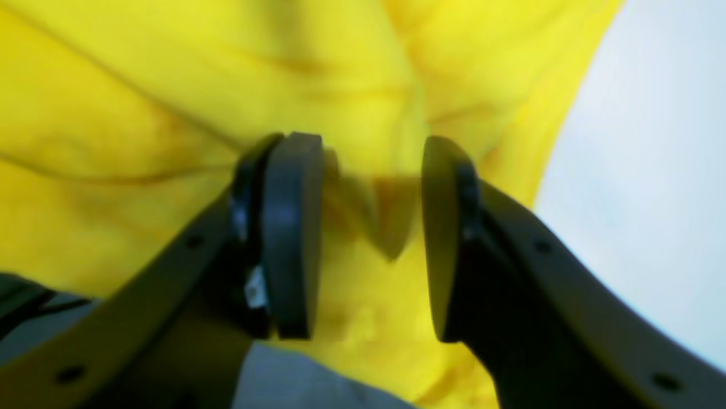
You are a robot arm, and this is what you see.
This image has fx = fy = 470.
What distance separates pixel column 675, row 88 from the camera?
Roughly 15.4 cm from the viewpoint.
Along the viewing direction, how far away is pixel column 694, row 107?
15.5 cm, roughly.
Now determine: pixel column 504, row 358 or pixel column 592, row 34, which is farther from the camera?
It's pixel column 592, row 34.
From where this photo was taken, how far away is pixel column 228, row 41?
I'd estimate 14.1 cm.
